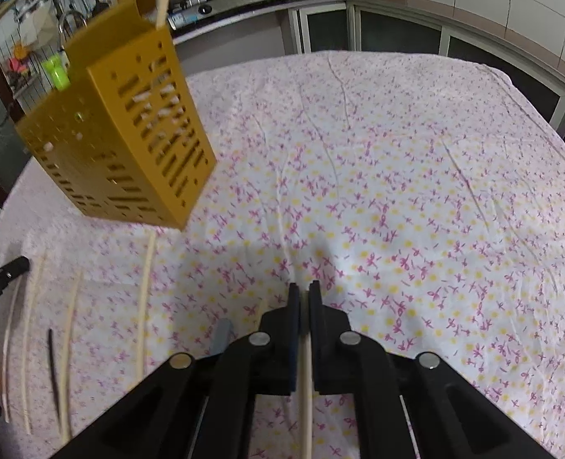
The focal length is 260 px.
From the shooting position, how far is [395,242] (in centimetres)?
14.6

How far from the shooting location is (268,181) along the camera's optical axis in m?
0.191

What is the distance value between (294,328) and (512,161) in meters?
0.243

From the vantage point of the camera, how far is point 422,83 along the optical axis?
24.4 cm

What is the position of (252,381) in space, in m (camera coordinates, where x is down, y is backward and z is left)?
(0.046, -0.068, 0.010)

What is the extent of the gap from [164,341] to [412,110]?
0.288 meters

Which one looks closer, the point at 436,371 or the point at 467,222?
the point at 436,371

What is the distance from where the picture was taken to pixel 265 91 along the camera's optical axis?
0.903 ft

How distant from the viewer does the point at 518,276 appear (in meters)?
0.112

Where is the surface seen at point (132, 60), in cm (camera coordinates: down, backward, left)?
(-9.3, -10.2, 8.7)

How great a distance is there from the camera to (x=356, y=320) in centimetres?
12.7

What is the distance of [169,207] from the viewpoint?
0.545 ft

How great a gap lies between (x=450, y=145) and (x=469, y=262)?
11.3 cm

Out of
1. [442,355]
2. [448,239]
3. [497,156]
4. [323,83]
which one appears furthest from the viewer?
[323,83]

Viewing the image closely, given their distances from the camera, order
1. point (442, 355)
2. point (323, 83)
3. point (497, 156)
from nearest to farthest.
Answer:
point (442, 355)
point (497, 156)
point (323, 83)

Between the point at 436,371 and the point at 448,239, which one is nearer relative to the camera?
the point at 436,371

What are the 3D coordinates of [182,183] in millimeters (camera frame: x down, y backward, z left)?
(-33, -177, 74)

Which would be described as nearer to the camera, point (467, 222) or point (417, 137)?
point (467, 222)

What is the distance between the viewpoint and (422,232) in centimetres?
14.5

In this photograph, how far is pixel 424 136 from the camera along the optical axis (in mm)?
191

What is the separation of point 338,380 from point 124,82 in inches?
6.57

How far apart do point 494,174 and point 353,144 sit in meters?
0.129

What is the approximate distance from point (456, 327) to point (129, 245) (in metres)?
0.237
